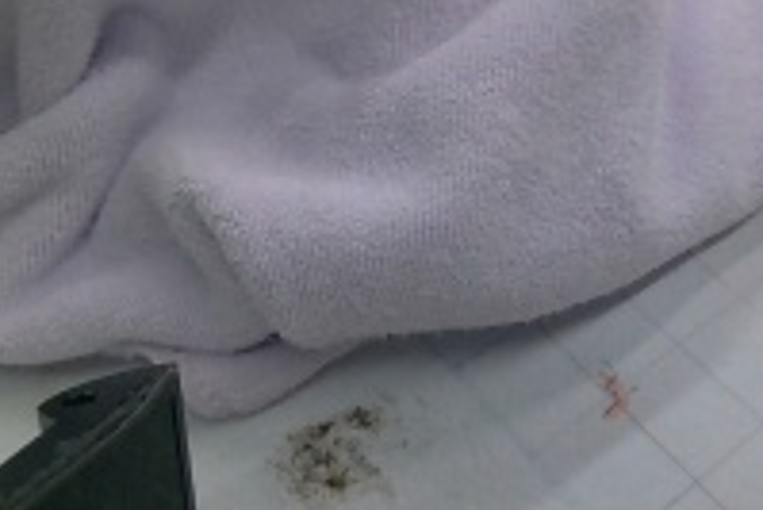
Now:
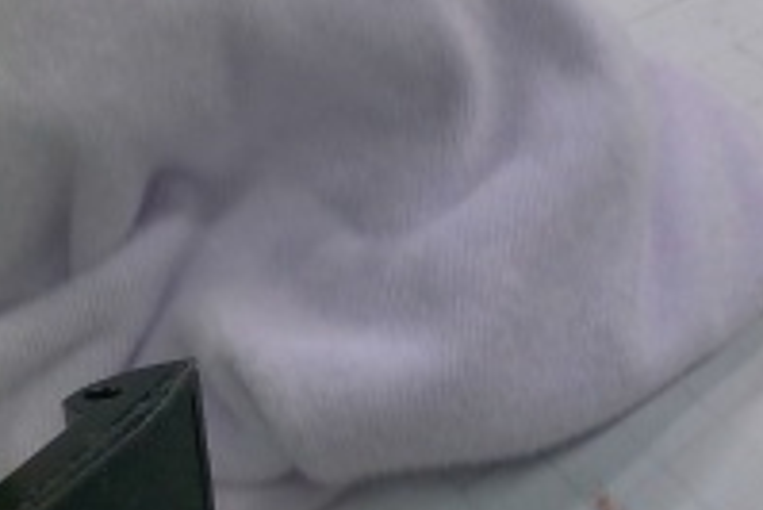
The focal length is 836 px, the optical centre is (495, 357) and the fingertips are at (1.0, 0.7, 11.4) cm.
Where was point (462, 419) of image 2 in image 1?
[452, 271]
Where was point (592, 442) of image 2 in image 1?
[599, 319]
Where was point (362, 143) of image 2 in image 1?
out of view
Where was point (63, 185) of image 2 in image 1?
[4, 10]
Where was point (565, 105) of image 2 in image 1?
out of view
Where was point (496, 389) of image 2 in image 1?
[491, 238]
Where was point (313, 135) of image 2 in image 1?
out of view
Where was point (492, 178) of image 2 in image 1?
[489, 10]
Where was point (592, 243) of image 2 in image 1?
[600, 82]
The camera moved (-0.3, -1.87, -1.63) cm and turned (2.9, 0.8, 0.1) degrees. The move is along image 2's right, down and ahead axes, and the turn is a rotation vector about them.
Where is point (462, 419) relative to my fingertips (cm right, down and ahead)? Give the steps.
Same point in image 1: (452, 271)
Lens distortion: small
Corrected for the turn = (452, 271) rotated by (-2.9, -0.8, -0.1) degrees = (440, 314)
Disparity in y = 314 - 419 = -105 px
Pixels from centre = 314 - 357 = -43 px
Depth = (focal length * move down - pixels from centre * move ahead) / disparity = (836 * (-1.87) - (-43) * (-1.63)) / (-105) = (-1563.32 - 70.09) / (-105) = -1633.41 / (-105) = 15.6 cm
Right of the camera = (x - centre x) * depth / focal length = (462 - 495) * 15.6 / 836 = -0.6 cm
Down from the camera = (y - centre y) * depth / focal length = (419 - 357) * 15.6 / 836 = 1.2 cm
Offset = (right, down, depth) - fingertips = (-0.6, 1.2, 15.6) - (1.0, 0.7, 11.4) = (-1.6, 0.5, 4.2) cm
Between the fingers? no
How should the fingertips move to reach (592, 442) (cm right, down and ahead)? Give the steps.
Same point in image 1: (599, 319)
Lens distortion: small
Corrected for the turn = (599, 319) rotated by (-2.9, -0.8, -0.1) degrees = (587, 361)
Disparity in y = 361 - 442 = -81 px
Pixels from centre = 361 - 357 = 4 px
Depth = (focal length * move down - pixels from centre * move ahead) / disparity = (836 * (-1.87) - 4 * (-1.63)) / (-81) = (-1563.32 - (-6.52)) / (-81) = -1556.8 / (-81) = 19.2 cm
Right of the camera = (x - centre x) * depth / focal length = (592 - 495) * 19.2 / 836 = 2.2 cm
Down from the camera = (y - centre y) * depth / focal length = (442 - 357) * 19.2 / 836 = 2.0 cm
Offset = (right, down, depth) - fingertips = (2.2, 2.0, 19.2) - (1.0, 0.7, 11.4) = (1.2, 1.3, 7.8) cm
Between the fingers? no
